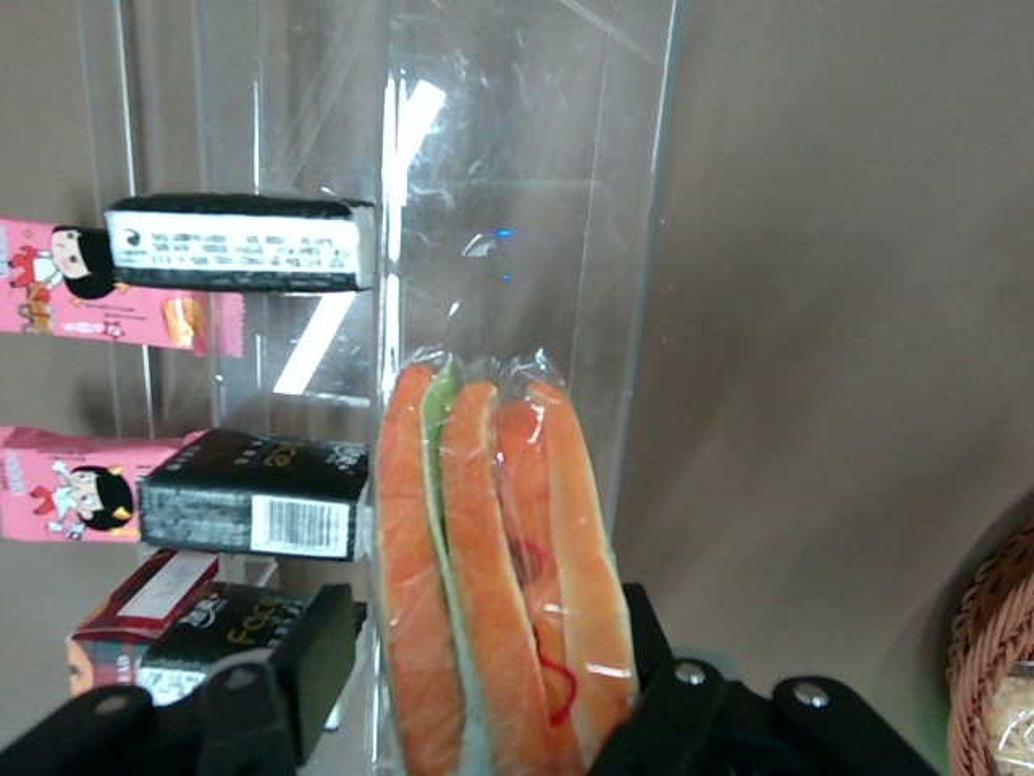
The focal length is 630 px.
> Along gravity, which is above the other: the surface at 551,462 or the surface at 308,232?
The surface at 551,462 is higher.
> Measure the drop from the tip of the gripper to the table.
The drop is 19.3 cm.
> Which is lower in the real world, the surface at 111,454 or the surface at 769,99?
The surface at 769,99 is lower.
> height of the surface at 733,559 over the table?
Its height is 0.0 cm.
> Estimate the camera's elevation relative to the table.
The camera is at 32.8 cm.
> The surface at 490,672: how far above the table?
It's 23.4 cm up.
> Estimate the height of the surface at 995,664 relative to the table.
It's 5.8 cm up.
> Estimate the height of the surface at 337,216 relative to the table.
It's 14.0 cm up.
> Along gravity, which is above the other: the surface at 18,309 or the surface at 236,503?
The surface at 236,503 is higher.
